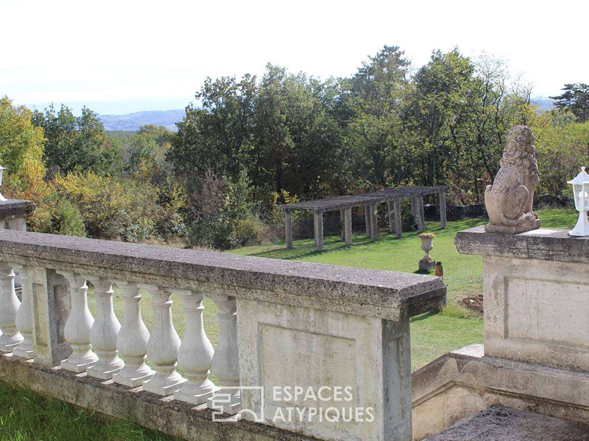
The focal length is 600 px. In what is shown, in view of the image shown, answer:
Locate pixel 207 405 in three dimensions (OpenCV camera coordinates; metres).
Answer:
(-0.39, 0.83, 2.70)

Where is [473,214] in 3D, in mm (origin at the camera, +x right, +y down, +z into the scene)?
(7007, -249, 23702)

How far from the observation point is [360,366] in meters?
2.18

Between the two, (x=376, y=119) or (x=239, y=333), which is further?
(x=376, y=119)

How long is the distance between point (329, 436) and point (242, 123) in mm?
26644

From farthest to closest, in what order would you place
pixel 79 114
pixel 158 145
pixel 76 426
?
pixel 158 145, pixel 79 114, pixel 76 426

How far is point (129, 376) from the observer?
116 inches

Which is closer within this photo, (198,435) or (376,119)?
(198,435)

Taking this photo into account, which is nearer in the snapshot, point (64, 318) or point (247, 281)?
point (247, 281)

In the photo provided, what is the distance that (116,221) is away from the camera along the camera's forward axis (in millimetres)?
18911

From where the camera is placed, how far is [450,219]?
948 inches

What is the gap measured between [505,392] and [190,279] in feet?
6.92

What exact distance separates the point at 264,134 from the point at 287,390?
26210mm

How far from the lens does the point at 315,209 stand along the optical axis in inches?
717

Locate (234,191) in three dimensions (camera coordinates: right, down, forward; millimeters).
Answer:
(-2205, -1054, 22105)

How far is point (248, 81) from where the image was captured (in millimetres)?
28558

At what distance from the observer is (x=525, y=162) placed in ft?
12.4

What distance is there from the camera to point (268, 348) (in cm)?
245

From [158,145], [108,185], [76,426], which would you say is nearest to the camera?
[76,426]

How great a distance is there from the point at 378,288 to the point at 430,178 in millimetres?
24837

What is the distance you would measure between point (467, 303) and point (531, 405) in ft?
23.9

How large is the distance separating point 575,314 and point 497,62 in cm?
2407

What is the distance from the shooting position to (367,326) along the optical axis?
214cm
